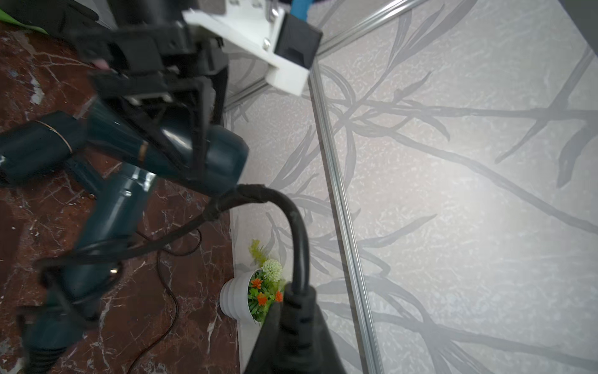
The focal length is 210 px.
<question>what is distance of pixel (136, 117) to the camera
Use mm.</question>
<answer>Roughly 142 millimeters.</answer>
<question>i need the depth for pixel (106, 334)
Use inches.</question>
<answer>14.2 inches or so.</answer>
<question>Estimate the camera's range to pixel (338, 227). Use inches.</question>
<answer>About 23.8 inches.</answer>
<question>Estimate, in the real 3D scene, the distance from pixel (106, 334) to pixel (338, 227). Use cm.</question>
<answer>They're about 53.2 centimeters apart.</answer>
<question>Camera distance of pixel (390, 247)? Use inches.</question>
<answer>About 21.4 inches.</answer>
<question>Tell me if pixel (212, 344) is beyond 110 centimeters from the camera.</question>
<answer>Nope.</answer>
